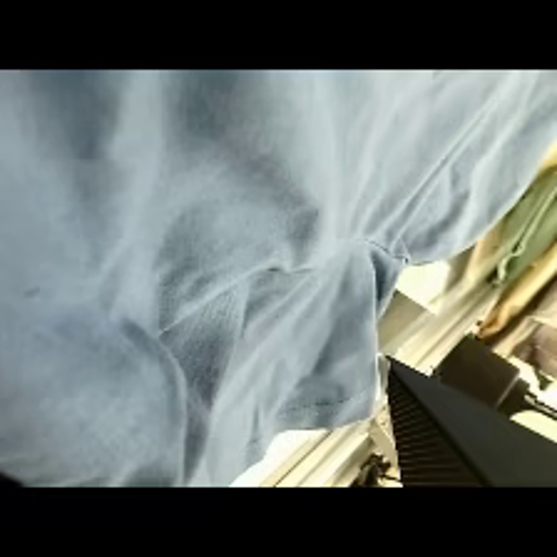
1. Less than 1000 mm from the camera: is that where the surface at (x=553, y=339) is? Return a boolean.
True
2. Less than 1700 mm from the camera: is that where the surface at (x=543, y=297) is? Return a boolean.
True
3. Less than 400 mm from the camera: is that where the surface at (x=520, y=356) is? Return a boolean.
False
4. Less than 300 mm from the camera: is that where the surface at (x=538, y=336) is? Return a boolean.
False
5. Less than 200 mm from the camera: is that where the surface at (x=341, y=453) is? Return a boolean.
False
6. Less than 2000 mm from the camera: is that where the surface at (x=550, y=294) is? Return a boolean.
True
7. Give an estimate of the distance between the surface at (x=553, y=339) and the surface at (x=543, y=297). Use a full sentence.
The distance separating the surface at (x=553, y=339) and the surface at (x=543, y=297) is roughly 63 mm.
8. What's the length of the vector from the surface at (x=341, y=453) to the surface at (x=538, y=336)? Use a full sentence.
The 3D distance between the surface at (x=341, y=453) and the surface at (x=538, y=336) comes to 482 mm.
